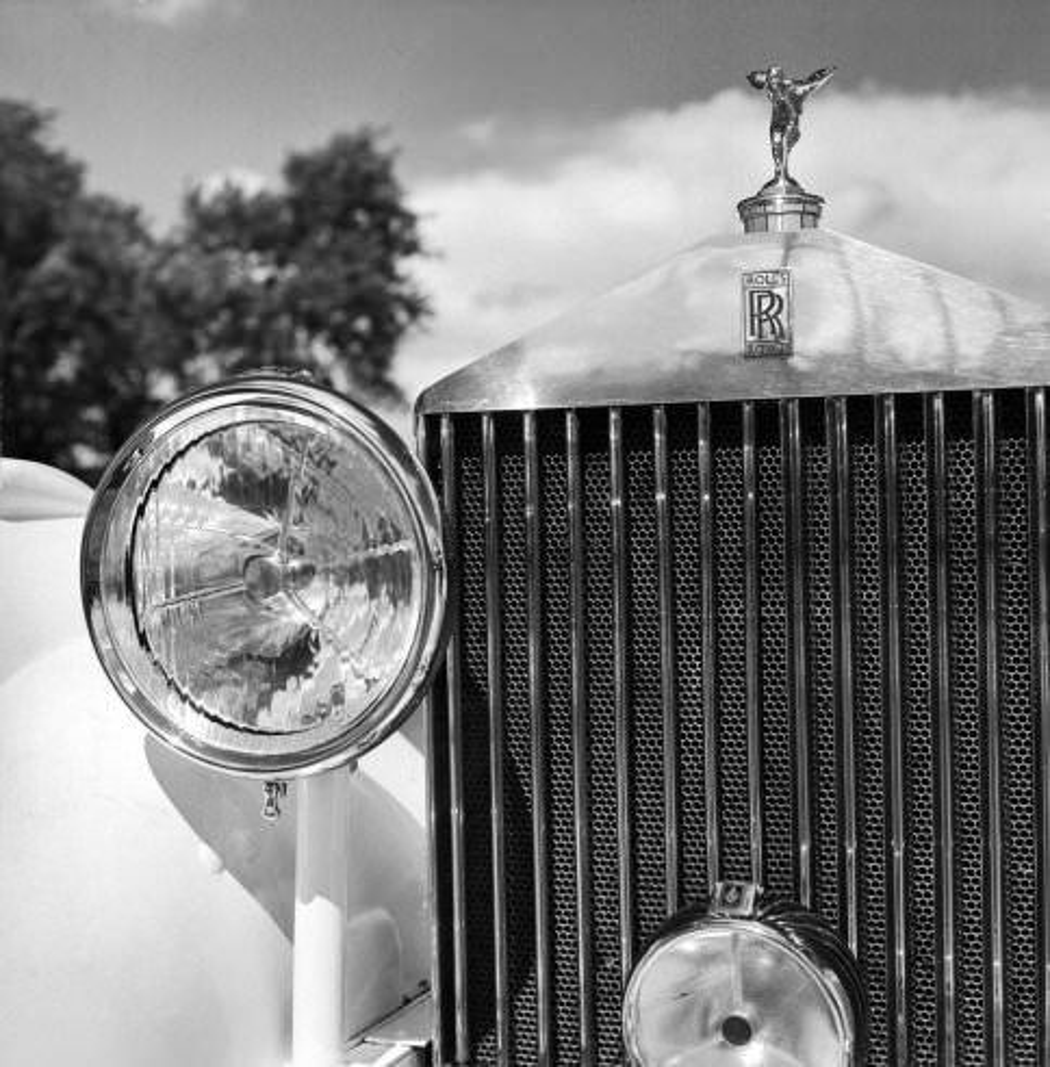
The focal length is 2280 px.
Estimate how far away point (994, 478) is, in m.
1.553
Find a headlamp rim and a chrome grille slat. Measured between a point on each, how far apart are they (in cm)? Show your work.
Headlamp rim: pixel (428, 571), depth ~ 149.3 cm
Chrome grille slat: pixel (940, 712), depth ~ 157.4 cm
Offset across the image ~ 36.4 cm
Depth offset = 157.4 - 149.3 = 8.1 cm
Total distance = sqrt(offset across the image**2 + depth offset**2) = sqrt(36.4**2 + 8.1**2) = 37.3 cm
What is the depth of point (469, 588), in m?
1.677
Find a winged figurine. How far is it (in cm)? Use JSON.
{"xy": [786, 111], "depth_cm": 176.1}
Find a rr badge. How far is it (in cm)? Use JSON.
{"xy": [766, 313], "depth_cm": 158.8}
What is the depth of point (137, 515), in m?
1.543
